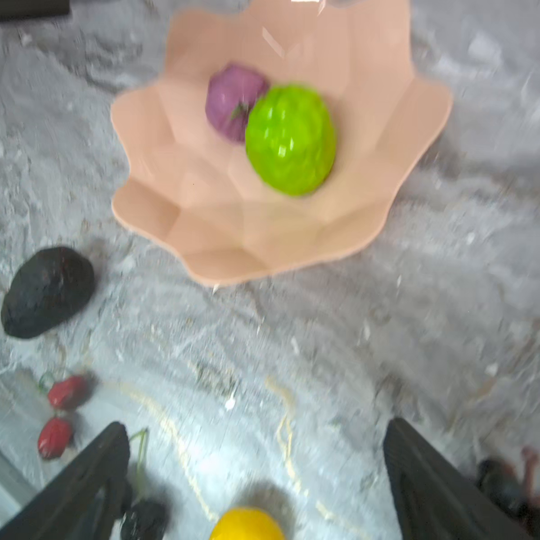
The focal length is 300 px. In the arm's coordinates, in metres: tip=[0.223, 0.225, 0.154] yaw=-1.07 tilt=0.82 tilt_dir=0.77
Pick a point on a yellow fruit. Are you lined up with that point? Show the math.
Yellow fruit: at (257, 522)
Where the gripper would land if lowered straight down: (302, 398)
Gap right in the picture ≈ -0.028 m
Gap up in the picture ≈ -0.067 m
Picture right, in the arm's axes = (cos(yaw), sin(yaw)) = (cos(-1.07), sin(-1.07)) = (0.480, -0.877)
Picture up, in the arm's axes = (-sin(yaw), cos(yaw)) = (0.877, 0.480)
Move = gap right × picture right + gap up × picture up = -0.028 × (0.480, -0.877) + (-0.067) × (0.877, 0.480) = (-0.072, -0.008) m
Goal = tip + move = (0.223, 0.225) + (-0.072, -0.008) = (0.151, 0.217) m
Length of the move = √((-0.072)² + (-0.008)²) = 0.072 m
Lined up (within 0.02 m)? 0.072 ≥ 0.02, so no
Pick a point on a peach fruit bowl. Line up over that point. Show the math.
Peach fruit bowl: at (194, 199)
Where the gripper would land if lowered straight down: (302, 398)
Gap right in the picture ≈ -0.084 m
Gap up in the picture ≈ 0.154 m
Picture right, in the arm's axes = (cos(yaw), sin(yaw)) = (cos(-1.07), sin(-1.07)) = (0.480, -0.877)
Picture up, in the arm's axes = (-sin(yaw), cos(yaw)) = (0.877, 0.480)
Move = gap right × picture right + gap up × picture up = -0.084 × (0.480, -0.877) + 0.154 × (0.877, 0.480) = (0.095, 0.148) m
Goal = tip + move = (0.223, 0.225) + (0.095, 0.148) = (0.318, 0.373) m
Length of the move = √(0.095² + 0.148²) = 0.176 m
Already lined up (within 0.02 m)? 0.176 ≥ 0.02, so no
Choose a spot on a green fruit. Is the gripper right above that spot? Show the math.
Green fruit: at (290, 133)
Where the gripper would land if lowered straight down: (302, 398)
Gap right in the picture ≈ 0.009 m, after correcting for the viewing angle (in raw pixels, the point is left of the landing spot)
Gap up in the picture ≈ 0.160 m
Picture right, in the arm's axes = (cos(yaw), sin(yaw)) = (cos(-1.07), sin(-1.07)) = (0.480, -0.877)
Picture up, in the arm's axes = (-sin(yaw), cos(yaw)) = (0.877, 0.480)
Move = gap right × picture right + gap up × picture up = 0.009 × (0.480, -0.877) + 0.160 × (0.877, 0.480) = (0.145, 0.069) m
Goal = tip + move = (0.223, 0.225) + (0.145, 0.069) = (0.368, 0.294) m
Length of the move = √(0.145² + 0.069²) = 0.161 m
Lined up (within 0.02 m)? 0.161 ≥ 0.02, so no
